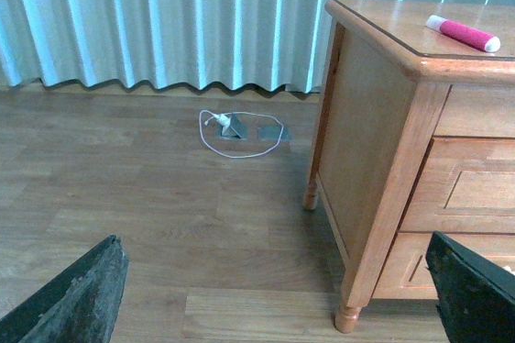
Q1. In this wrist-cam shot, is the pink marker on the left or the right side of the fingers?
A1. Right

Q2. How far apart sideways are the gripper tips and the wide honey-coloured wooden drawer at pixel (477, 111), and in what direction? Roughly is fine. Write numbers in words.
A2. Right twenty-six centimetres

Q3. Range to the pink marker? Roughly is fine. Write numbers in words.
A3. Thirty-nine centimetres

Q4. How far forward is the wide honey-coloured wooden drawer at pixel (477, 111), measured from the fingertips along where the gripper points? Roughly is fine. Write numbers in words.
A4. Thirty-one centimetres

